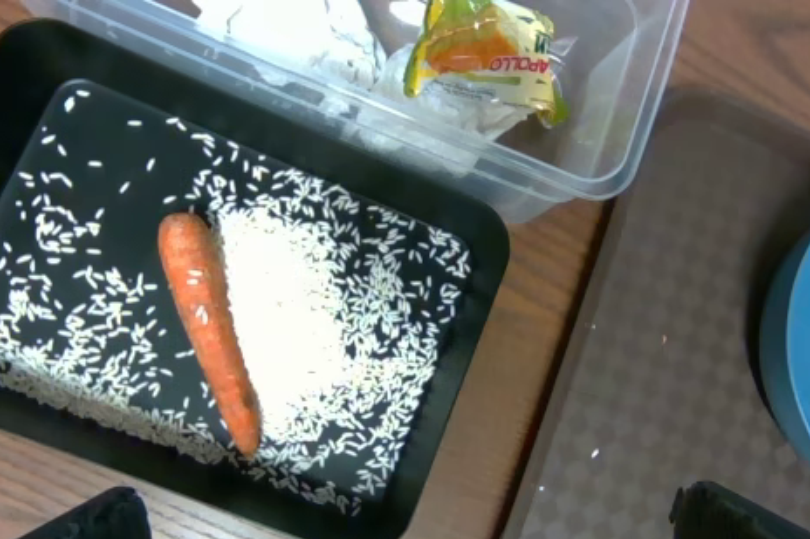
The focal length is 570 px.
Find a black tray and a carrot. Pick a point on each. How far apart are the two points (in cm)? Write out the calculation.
Black tray: at (44, 53), depth ~ 28.7 cm
Carrot: at (187, 245), depth ~ 28.2 cm
Difference in the image plane ~ 12.5 cm
Depth difference = 28.7 - 28.2 = 0.5 cm
Distance = sqrt(difference in the image plane**2 + depth difference**2) = sqrt(12.5**2 + 0.5**2) = 12.5 cm
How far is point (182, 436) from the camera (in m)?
0.30
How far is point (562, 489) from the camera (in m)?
0.32
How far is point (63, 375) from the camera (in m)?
0.29
